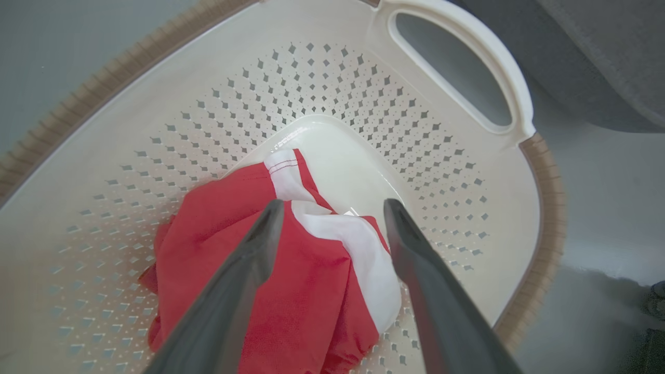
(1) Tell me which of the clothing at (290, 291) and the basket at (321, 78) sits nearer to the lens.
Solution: The clothing
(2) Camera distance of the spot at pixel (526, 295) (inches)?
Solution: About 5.1 in
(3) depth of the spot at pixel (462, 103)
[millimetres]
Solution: About 160 mm
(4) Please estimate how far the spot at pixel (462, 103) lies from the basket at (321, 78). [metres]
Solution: About 0.118 m
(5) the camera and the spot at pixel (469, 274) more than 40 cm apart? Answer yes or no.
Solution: No
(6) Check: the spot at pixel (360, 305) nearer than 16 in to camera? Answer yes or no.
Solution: Yes
